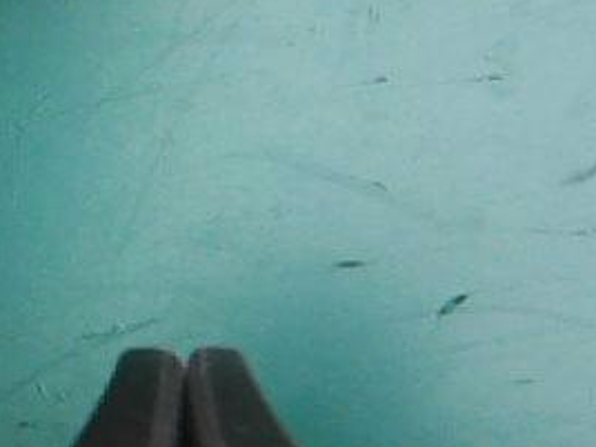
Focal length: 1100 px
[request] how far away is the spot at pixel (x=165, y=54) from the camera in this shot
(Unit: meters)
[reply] 0.203 m
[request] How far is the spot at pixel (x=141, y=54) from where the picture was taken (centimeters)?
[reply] 20.3 cm
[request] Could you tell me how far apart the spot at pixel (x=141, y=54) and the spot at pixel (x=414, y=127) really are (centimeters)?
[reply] 5.2 cm
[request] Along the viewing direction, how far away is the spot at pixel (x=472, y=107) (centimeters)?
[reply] 20.1 cm
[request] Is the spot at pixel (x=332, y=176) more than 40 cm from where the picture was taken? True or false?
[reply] false
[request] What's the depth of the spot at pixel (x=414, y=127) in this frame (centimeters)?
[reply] 20.1 cm
